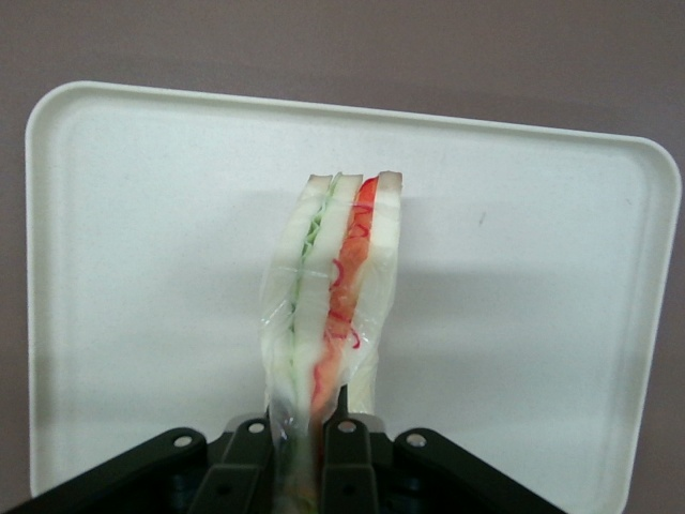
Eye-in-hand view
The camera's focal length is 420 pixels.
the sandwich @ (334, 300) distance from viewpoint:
146 millimeters
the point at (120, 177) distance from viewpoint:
236 millimeters
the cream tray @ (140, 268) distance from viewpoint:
243 millimeters
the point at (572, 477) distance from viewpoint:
279 millimeters
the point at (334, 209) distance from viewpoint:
164 millimeters
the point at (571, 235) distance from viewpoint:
258 millimeters
